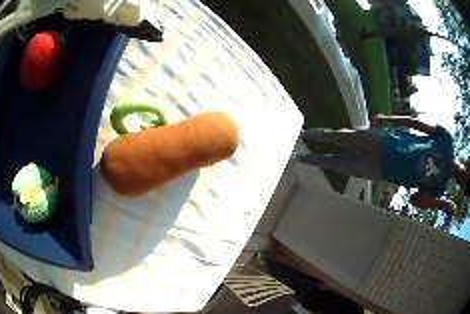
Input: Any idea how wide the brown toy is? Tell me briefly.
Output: My estimate is 6.8 centimeters.
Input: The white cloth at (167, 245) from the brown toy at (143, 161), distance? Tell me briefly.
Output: It comes to 20.8 centimeters.
